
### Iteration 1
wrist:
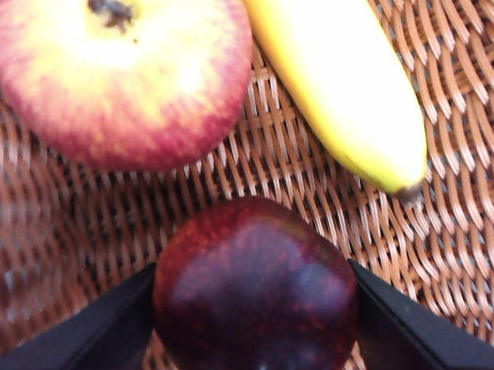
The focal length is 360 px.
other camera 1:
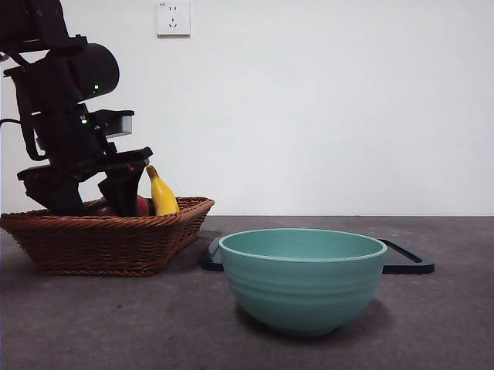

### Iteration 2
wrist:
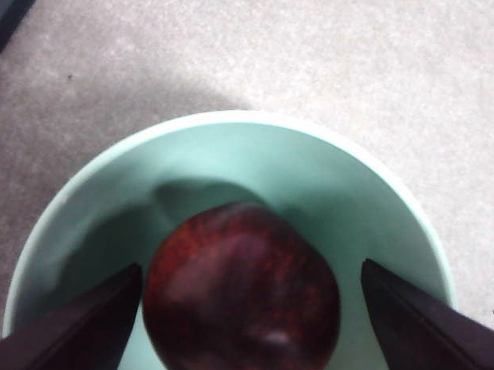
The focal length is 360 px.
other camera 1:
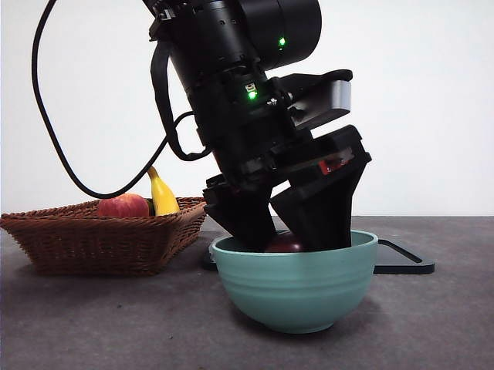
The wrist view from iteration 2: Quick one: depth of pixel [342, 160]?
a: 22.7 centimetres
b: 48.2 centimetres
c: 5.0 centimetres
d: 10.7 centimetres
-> d
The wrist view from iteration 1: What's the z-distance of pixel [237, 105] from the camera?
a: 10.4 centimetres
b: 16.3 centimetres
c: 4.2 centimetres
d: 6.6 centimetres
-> a
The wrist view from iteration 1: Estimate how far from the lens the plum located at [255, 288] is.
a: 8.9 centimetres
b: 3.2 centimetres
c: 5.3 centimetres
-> a
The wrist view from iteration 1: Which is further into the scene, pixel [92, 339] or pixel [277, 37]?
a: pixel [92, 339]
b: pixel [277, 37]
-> b
